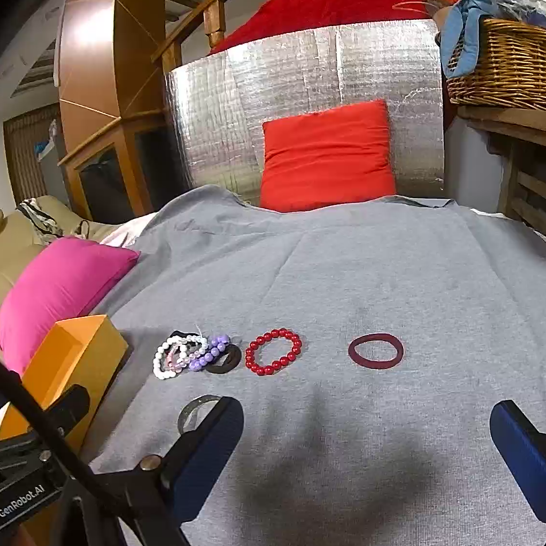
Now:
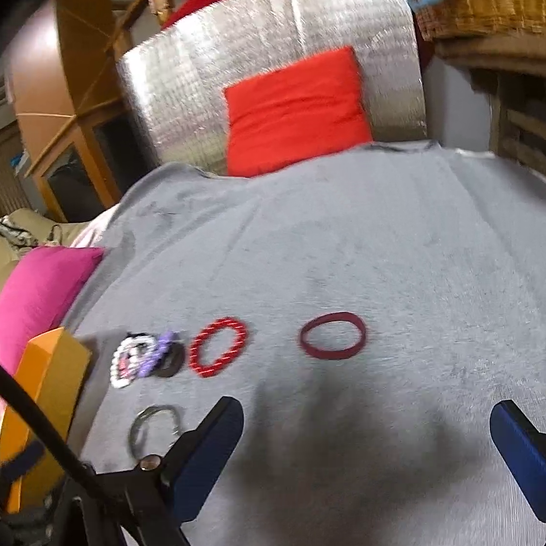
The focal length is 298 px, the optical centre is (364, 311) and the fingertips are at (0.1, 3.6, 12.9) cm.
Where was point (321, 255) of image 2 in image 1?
[362, 288]
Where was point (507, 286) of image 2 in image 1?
[511, 323]
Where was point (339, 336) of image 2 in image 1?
[380, 352]
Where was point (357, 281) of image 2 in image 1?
[393, 312]
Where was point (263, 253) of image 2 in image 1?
[309, 281]
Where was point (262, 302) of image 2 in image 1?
[312, 320]
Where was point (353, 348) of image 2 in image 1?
[393, 361]
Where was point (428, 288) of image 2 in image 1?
[450, 321]
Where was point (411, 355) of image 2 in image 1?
[437, 369]
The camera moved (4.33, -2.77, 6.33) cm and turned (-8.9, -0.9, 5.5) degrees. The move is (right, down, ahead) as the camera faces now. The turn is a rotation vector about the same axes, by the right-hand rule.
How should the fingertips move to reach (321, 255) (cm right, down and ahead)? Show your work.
Same point in image 1: (362, 288)
Lens distortion: small
Corrected for the turn = (362, 288) rotated by (8.9, 0.9, -5.5) degrees = (362, 241)
Shift in x = 362 - 321 = 41 px
Pixels from centre = 362 - 364 = -2 px
Depth = (focal length * move right - pixels from centre * move ahead) / shift = (298 * 4.33 - (-2) * 6.33) / 41 = (1290.34 - (-12.66)) / 41 = 1303 / 41 = 31.8 cm
Right of the camera = (x - centre x) * depth / focal length = (321 - 364) * 31.8 / 298 = -4.6 cm
Down from the camera = (y - centre y) * depth / focal length = (255 - 311) * 31.8 / 298 = -6.0 cm
From the fingertips = (right, down, depth) - fingertips = (-4.6, -6.0, 31.8) - (0.1, 3.6, 12.9) = (-4.7, -9.6, 18.9) cm
Between the fingers? no
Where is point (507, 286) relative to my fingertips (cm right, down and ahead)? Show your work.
Same point in image 1: (511, 323)
Lens distortion: too large to triangulate
Depth ~ 24.6 cm
Right of the camera ~ 12.9 cm
Down from the camera ~ -2.3 cm
From the fingertips = (right, down, depth) - fingertips = (12.9, -2.3, 24.6) - (0.1, 3.6, 12.9) = (12.8, -5.9, 11.7) cm
Between the fingers? no
